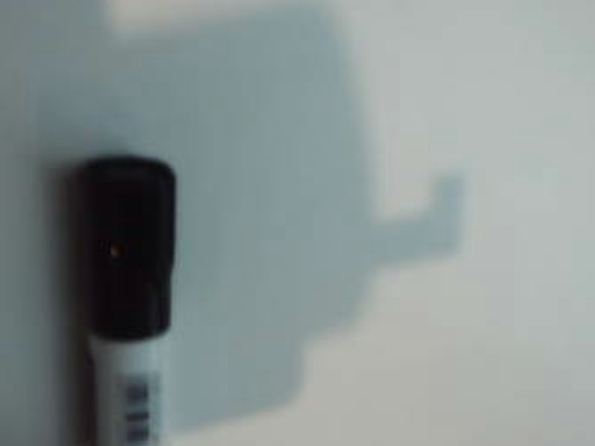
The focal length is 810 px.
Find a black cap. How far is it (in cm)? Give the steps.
Location: (128, 187)
Edge pixels: (129, 156), (129, 339)
Size in pixels = 339 − 156 = 183 px
Real size ≈ 3.2 cm
Distance from the camera = focal length × real size / size in pixels = 810 × 3.2 / 183 = 14.2 cm
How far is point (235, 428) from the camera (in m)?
0.179
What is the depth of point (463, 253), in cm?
18.7
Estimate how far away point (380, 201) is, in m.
0.173
